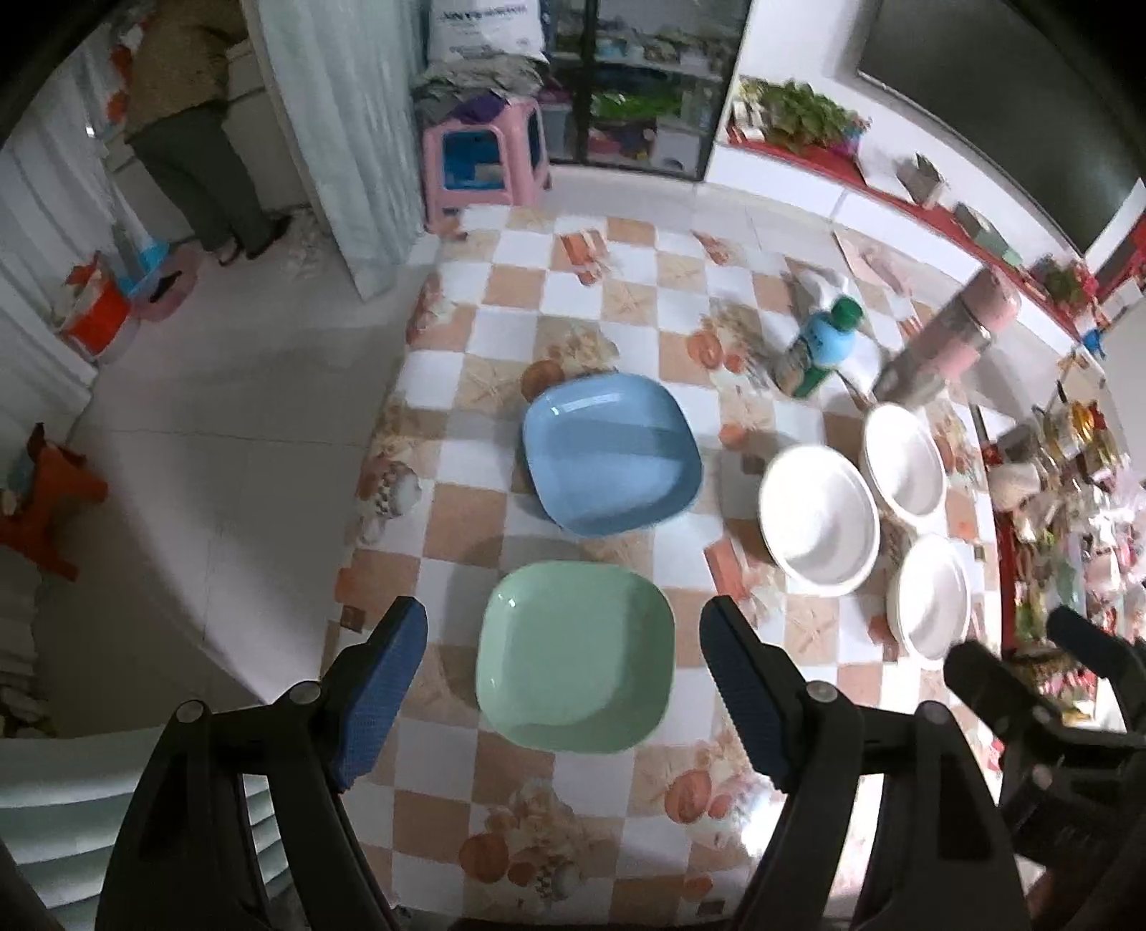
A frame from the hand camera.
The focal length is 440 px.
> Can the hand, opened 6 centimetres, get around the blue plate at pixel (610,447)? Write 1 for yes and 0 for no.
0
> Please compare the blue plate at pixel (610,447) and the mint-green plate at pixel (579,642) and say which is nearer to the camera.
the mint-green plate
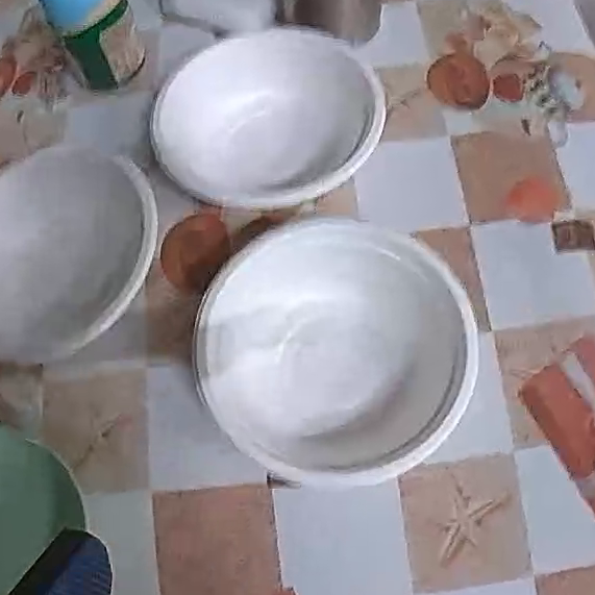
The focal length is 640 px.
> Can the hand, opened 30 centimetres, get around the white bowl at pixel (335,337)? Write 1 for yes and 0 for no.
1
